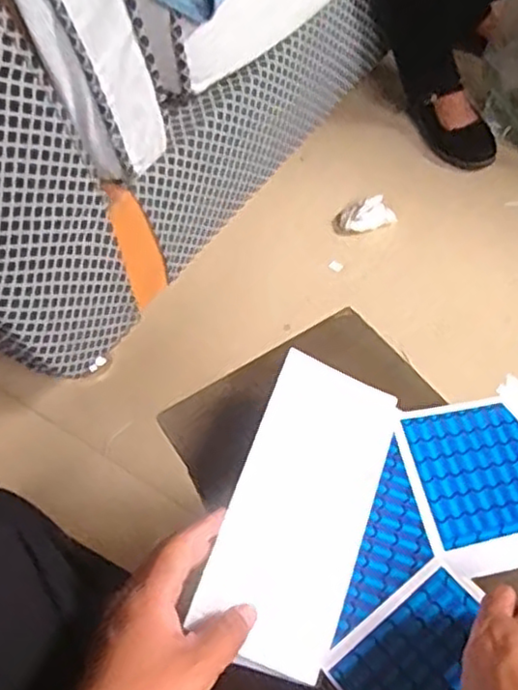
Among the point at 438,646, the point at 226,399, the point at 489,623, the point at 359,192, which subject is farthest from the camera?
the point at 359,192

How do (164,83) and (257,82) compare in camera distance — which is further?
(257,82)

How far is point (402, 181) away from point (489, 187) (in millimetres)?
147

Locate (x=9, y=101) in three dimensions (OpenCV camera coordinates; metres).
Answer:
(-0.232, -0.224, 0.691)

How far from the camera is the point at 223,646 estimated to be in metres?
0.370

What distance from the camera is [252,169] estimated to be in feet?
3.563

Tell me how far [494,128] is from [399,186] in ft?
0.692

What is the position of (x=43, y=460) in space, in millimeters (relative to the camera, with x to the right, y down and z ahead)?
(-295, 160, 961)

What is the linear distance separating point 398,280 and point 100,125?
517mm

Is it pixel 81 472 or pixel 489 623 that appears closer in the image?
pixel 489 623

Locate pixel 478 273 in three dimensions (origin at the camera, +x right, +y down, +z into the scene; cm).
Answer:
(34.5, -11.0, 108.8)

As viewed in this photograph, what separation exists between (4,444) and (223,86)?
573mm

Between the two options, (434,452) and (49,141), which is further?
(49,141)

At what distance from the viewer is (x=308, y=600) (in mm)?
449

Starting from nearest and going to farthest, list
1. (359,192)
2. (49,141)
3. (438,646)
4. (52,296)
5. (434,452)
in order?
(438,646), (434,452), (49,141), (52,296), (359,192)

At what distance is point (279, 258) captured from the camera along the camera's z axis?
112.5 cm

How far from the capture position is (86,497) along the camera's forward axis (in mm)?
926

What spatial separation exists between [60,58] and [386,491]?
1.704 feet

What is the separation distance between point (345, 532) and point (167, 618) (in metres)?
0.157

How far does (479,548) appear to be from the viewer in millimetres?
477

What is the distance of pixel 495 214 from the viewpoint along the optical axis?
1160 millimetres

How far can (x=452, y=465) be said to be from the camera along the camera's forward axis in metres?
0.517

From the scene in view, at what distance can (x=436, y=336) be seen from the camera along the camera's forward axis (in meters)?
1.018
